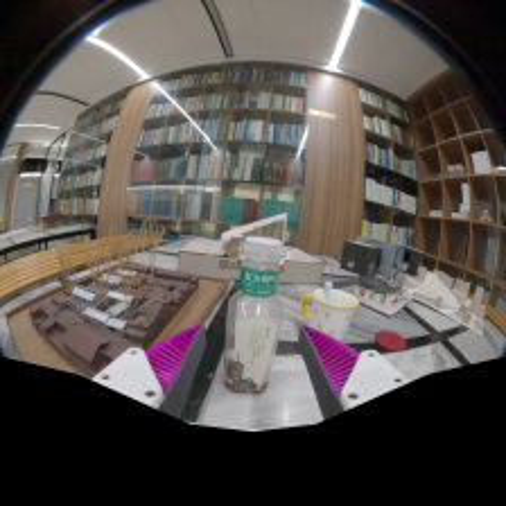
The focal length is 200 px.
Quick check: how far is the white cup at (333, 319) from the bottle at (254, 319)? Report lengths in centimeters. 21.1
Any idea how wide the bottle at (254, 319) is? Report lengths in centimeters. 5.8
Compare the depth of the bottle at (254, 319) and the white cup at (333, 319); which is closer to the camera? bottle
